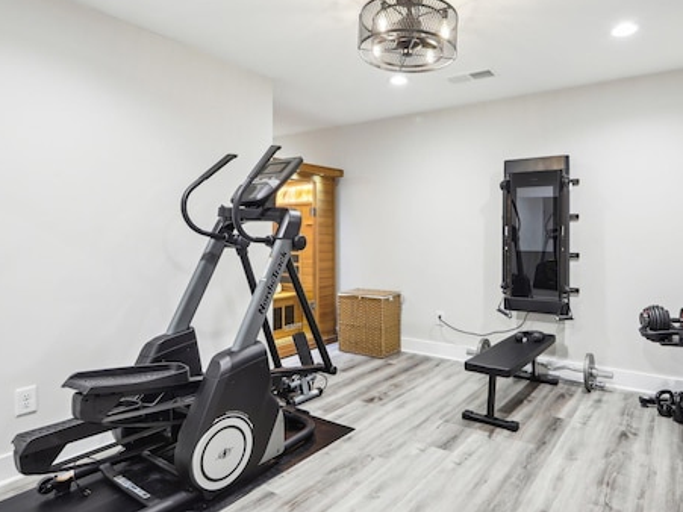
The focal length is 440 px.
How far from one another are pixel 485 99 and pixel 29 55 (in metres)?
3.44

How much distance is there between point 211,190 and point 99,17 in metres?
1.21

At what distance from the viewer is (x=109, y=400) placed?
2.11 meters

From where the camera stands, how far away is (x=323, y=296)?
5205 mm

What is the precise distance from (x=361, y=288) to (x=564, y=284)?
7.51 feet

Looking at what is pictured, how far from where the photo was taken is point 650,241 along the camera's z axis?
326cm

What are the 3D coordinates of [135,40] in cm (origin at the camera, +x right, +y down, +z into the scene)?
(-129, -138, 287)

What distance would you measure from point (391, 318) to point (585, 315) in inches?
74.6

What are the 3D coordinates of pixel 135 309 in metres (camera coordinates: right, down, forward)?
(-1.27, 0.33, 2.95)

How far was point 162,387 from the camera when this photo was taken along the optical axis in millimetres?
2254

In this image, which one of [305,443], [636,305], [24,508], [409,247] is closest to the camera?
[24,508]

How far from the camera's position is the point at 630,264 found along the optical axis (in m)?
3.36

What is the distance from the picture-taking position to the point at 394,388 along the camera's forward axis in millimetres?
3684

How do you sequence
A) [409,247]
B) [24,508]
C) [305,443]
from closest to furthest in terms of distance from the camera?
1. [24,508]
2. [305,443]
3. [409,247]

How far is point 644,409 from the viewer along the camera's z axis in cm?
303

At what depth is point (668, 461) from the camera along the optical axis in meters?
2.35

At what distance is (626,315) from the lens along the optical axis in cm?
340

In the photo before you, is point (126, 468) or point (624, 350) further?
point (624, 350)

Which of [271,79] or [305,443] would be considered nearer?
[305,443]

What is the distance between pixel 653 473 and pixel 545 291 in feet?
5.46

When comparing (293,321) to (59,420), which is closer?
(59,420)

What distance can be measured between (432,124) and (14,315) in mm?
3721

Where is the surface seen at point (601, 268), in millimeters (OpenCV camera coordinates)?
(2218, 110, 3494)
